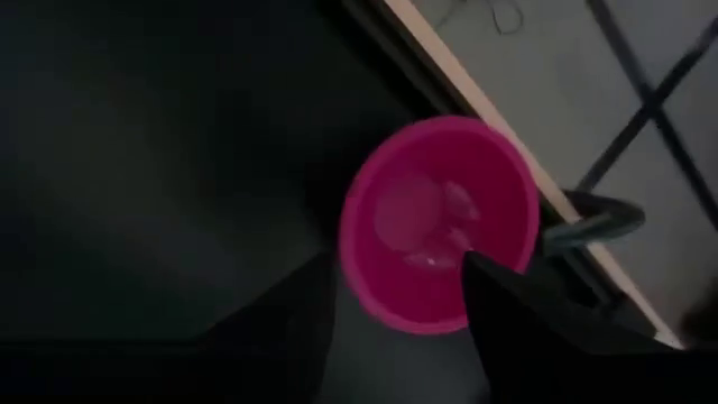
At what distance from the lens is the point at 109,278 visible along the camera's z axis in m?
0.192

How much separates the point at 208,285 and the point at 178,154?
0.075 metres

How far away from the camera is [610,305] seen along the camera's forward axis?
0.890 feet

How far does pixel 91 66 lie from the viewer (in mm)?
174

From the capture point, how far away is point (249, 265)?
8.40 inches

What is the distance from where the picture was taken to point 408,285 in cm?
20.5

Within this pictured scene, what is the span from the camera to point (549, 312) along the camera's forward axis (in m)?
0.067

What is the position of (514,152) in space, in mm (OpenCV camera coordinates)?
(77, -26, 184)

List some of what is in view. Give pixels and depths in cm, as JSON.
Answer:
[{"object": "magenta bowl", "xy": [432, 213], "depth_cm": 22.6}]

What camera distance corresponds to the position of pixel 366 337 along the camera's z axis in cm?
24.5

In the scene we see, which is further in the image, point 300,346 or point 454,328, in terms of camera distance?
point 454,328

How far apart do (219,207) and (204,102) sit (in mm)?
56

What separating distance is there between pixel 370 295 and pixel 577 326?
0.114m

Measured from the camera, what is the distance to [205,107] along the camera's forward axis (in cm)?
19.2

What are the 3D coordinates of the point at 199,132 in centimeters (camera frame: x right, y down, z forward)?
(-8.6, -3.8, 19.3)

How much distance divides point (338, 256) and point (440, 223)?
6.7cm

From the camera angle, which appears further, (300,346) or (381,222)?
(381,222)

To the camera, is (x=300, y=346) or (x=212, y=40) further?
(x=212, y=40)
